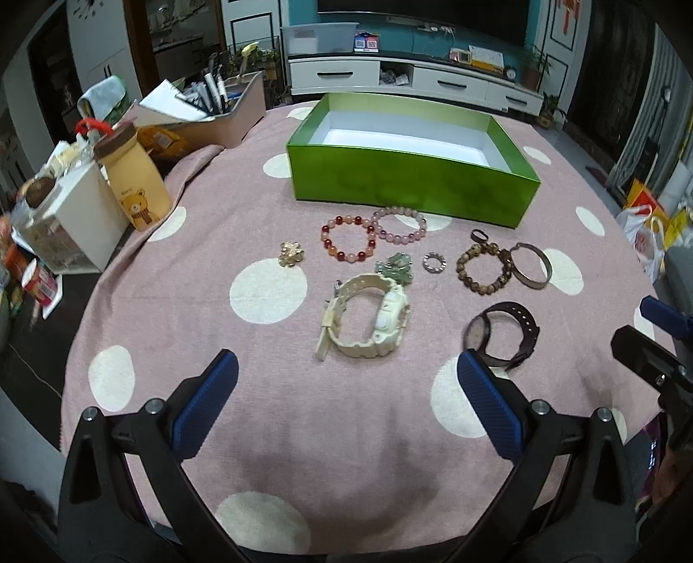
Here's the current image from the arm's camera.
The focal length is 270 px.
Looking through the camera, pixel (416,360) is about 19.5 cm away.
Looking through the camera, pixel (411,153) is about 23.2 cm away.
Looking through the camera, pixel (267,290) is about 23.2 cm away.
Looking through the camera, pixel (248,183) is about 32.7 cm away.
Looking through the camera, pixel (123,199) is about 23.7 cm away.
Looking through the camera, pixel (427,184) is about 25.9 cm away.
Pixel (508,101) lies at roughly 150.4 cm from the camera.
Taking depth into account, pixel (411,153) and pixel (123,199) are 34.5 cm apart.
